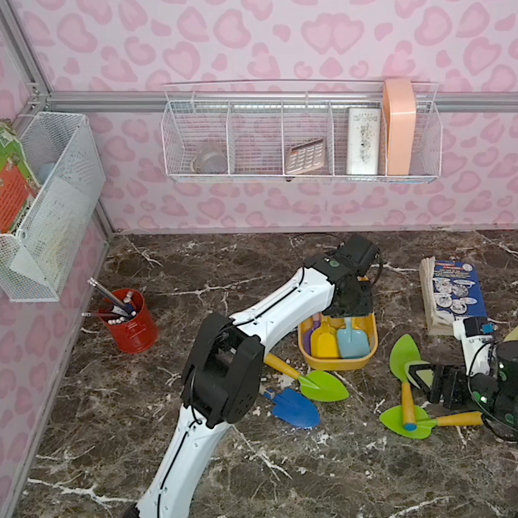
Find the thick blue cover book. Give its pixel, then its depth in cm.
(452, 290), 107.3 cm
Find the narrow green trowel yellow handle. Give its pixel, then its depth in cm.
(406, 351), 98.5 cm
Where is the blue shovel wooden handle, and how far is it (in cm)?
(292, 406), 91.8 cm
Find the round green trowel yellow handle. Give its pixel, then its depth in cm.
(393, 417), 89.4 cm
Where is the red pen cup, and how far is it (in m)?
(124, 311), 0.974 m
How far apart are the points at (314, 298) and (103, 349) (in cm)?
58.3
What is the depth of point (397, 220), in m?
1.261
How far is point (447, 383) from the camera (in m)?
0.706
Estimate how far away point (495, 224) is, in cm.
127.5
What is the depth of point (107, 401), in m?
0.934
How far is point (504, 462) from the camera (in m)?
0.850
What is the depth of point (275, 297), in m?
0.656
